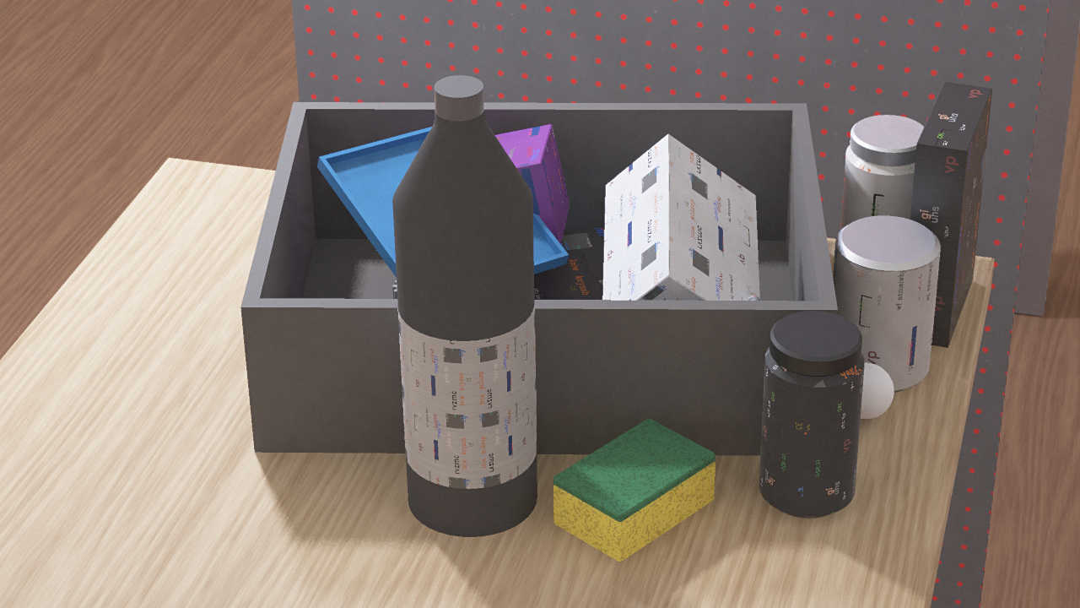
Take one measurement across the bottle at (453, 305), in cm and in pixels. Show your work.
Actual size: about 8.7 cm
Edges: (397, 307), (534, 304)
Size in the image = sqrt((534 - 397)^2 + (307 - 304)^2) = 137 px
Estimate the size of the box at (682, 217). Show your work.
Actual size: about 11.1 cm
Edges: (605, 217), (756, 217)
Size in the image = 756 - 605 = 151 px
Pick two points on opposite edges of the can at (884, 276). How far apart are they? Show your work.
Actual size: about 10.7 cm
Edges: (876, 365), (890, 216)
Size in the image = sqrt((890 - 876)^2 + (365 - 216)^2) = 150 px
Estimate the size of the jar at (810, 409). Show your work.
Actual size: about 13.8 cm
Edges: (803, 517), (818, 311)
Size in the image = sqrt((818 - 803)^2 + (517 - 311)^2) = 207 px
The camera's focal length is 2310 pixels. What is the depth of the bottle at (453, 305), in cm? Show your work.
Distance = focal length * actual size / size in the image = 2310 * 8.7 / 137 = 146.7 cm
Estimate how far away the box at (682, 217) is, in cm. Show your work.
Distance = focal length * actual size / size in the image = 2310 * 11.1 / 151 = 169.8 cm
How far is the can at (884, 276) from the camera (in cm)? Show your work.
Distance = focal length * actual size / size in the image = 2310 * 10.7 / 150 = 164.8 cm
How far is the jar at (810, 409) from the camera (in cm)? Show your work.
Distance = focal length * actual size / size in the image = 2310 * 13.8 / 207 = 154.0 cm
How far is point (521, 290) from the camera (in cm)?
145.4
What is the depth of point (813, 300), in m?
1.60
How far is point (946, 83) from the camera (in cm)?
171.9
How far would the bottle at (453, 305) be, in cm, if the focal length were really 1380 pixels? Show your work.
Distance = focal length * actual size / size in the image = 1380 * 8.7 / 137 = 87.6 cm
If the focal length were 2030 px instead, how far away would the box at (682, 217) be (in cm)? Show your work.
Distance = focal length * actual size / size in the image = 2030 * 11.1 / 151 = 149.2 cm
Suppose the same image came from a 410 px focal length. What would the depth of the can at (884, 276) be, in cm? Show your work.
Distance = focal length * actual size / size in the image = 410 * 10.7 / 150 = 29.2 cm
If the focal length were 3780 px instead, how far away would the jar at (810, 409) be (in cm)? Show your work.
Distance = focal length * actual size / size in the image = 3780 * 13.8 / 207 = 252.0 cm
